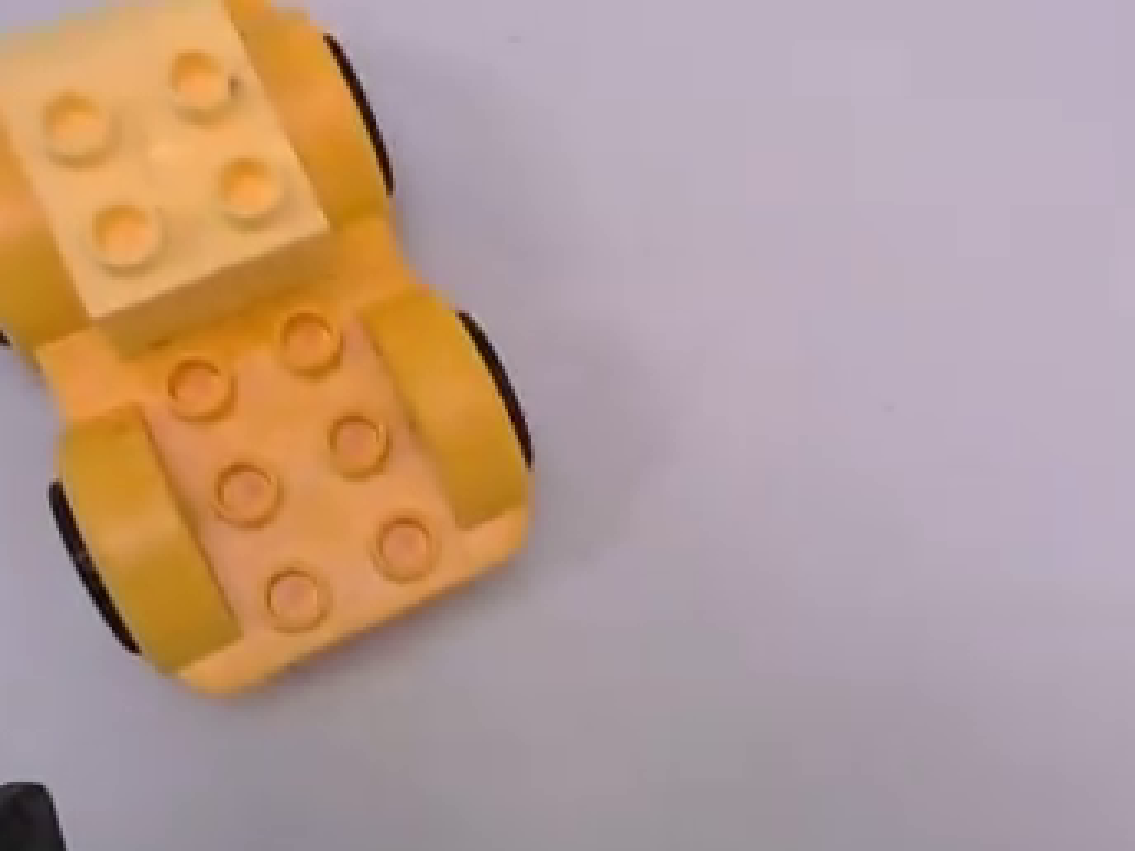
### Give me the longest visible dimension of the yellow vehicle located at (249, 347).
Estimated 89 millimetres.

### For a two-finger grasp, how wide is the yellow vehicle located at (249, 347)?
Looks like 52 millimetres.

